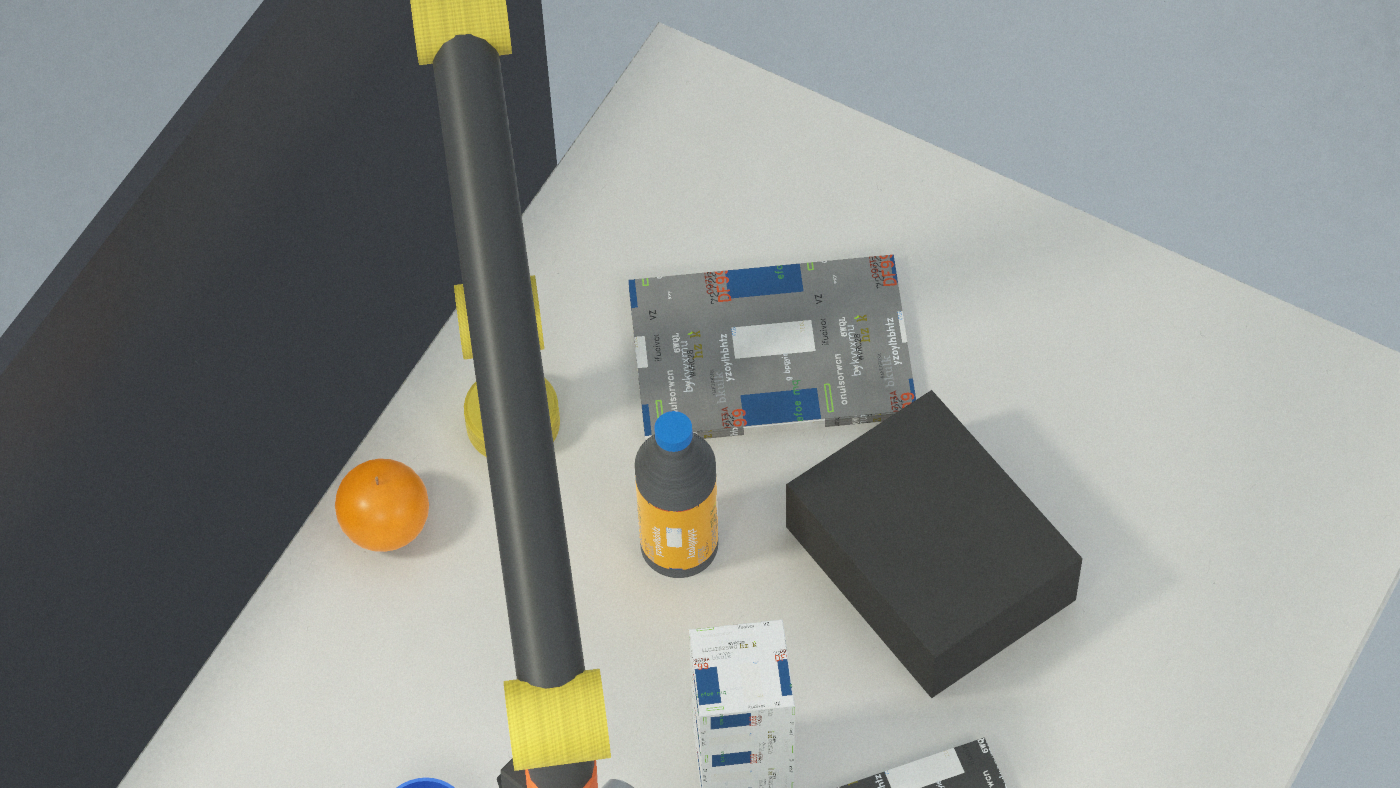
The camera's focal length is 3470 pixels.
Along the viewing direction, how far away is the spot at pixel (840, 242)?
approximately 3.08 m
Along the viewing direction, how far away is the box seen at (742, 706)?
approximately 2.64 m
Along the viewing direction, how far away is the book seen at (773, 347)?
approximately 3.01 m
Along the viewing direction, how far away is the bottle seen at (677, 498)?
approximately 2.80 m
Along the viewing direction, how far away is the spot at pixel (410, 523)?
approximately 2.89 m
Along the viewing direction, how far away is the spot at pixel (989, 780)?
approximately 2.80 m
distance from the spot at pixel (319, 485) to the book seen at (773, 347)?
approximately 0.55 m
